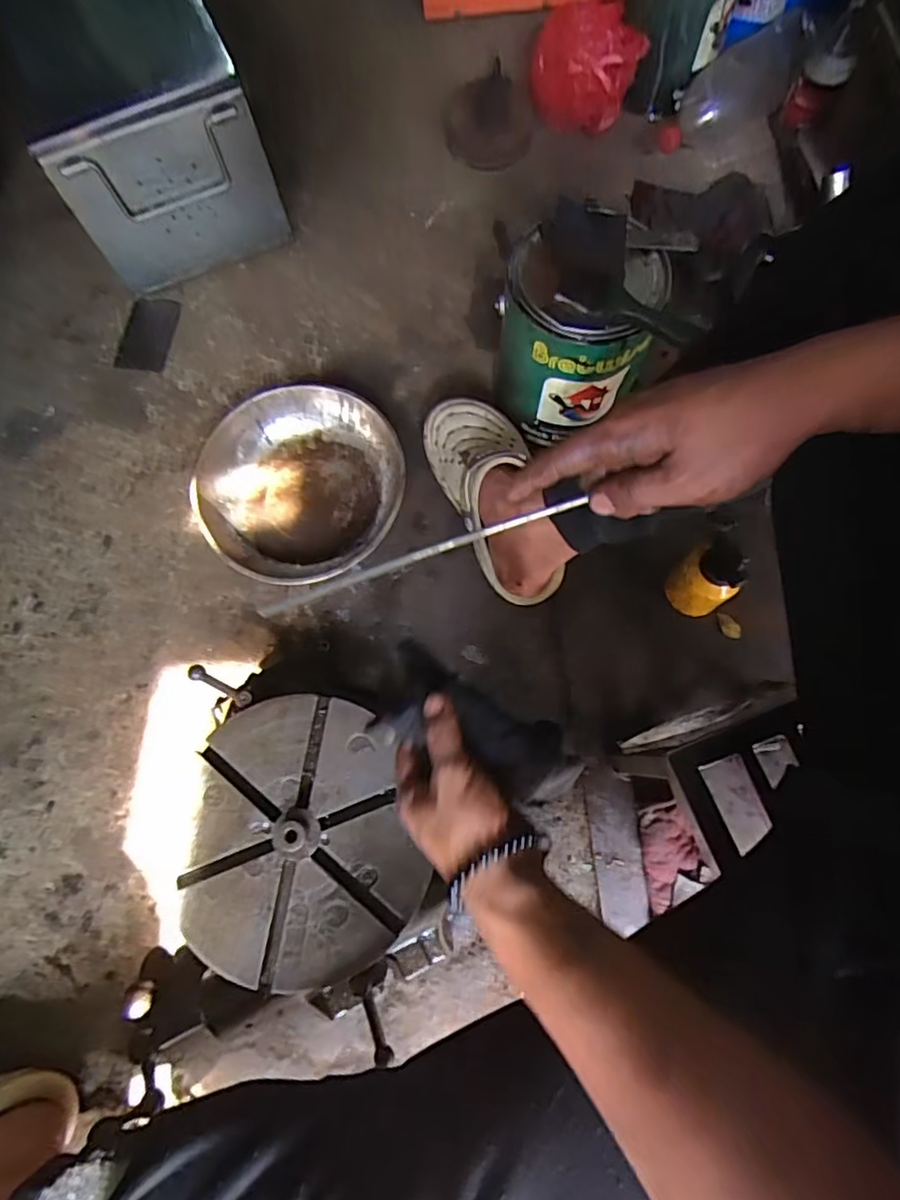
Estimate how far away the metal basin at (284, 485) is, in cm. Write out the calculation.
Endpoints: (189, 485), (406, 485)
Actual size ~ 27.3 cm
Size in pixels = 406 - 189 = 217 px
Focal length ~ 600 px
Depth = focal length * actual size / size in pixels = 600 * 27.3 / 217 = 75.5 cm
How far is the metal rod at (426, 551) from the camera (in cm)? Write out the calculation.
Endpoints: (259, 614), (589, 497)
Actual size ~ 21.8 cm
Size in pixels = sqrt((589 - 259)**2 + (614 - 497)**2) = 350 px
Depth = focal length * actual size / size in pixels = 600 * 21.8 / 350 = 37.4 cm
